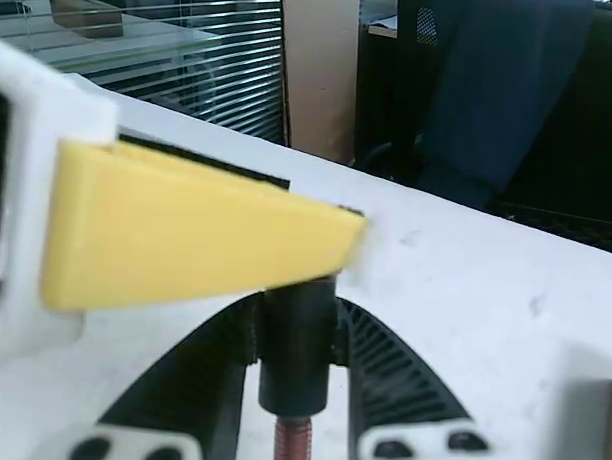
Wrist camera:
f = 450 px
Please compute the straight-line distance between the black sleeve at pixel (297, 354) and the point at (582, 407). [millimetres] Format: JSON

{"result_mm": 219}

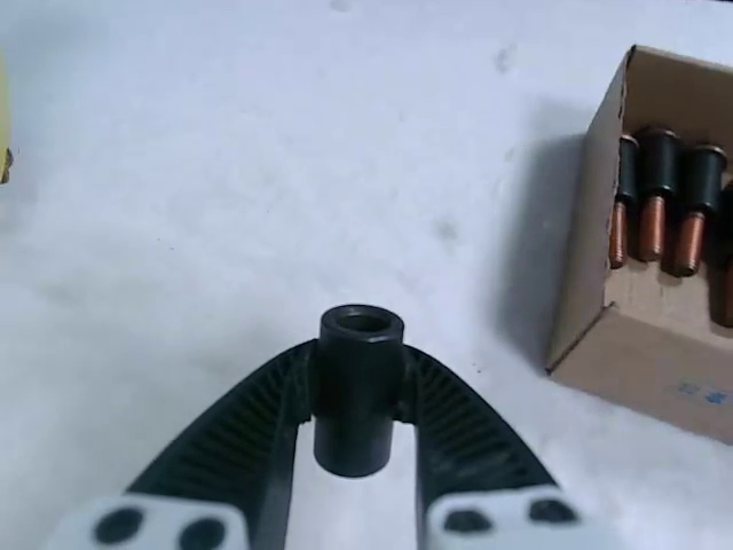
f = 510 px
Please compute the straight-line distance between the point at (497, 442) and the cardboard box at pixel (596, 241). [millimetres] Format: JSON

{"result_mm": 118}

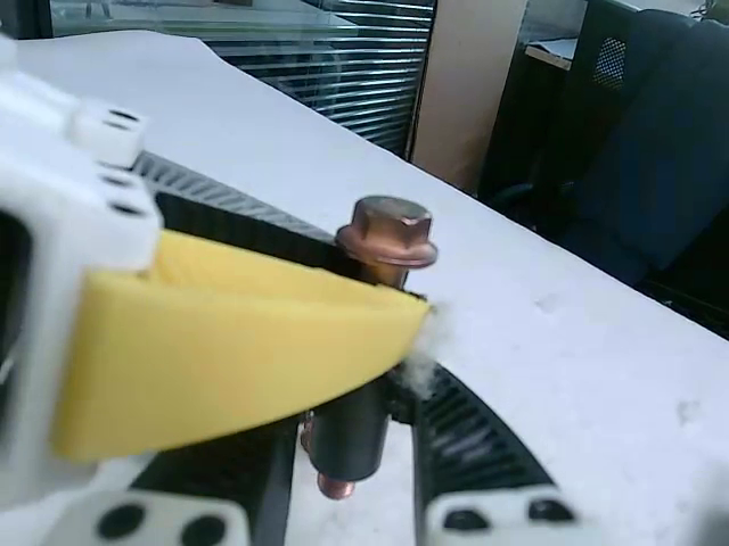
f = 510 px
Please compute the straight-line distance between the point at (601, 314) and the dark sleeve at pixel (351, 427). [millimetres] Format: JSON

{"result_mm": 321}

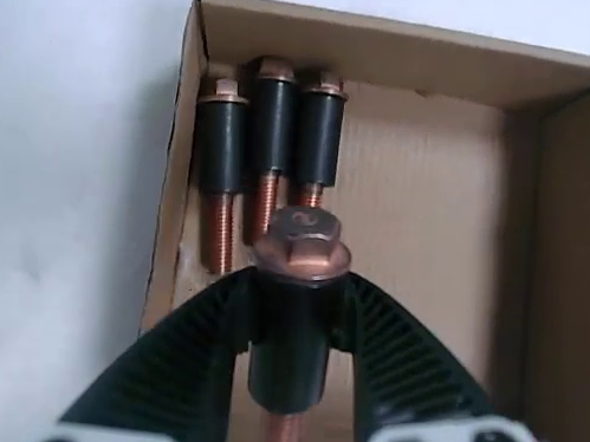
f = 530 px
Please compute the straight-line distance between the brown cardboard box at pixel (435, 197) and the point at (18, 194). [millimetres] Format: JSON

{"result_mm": 168}

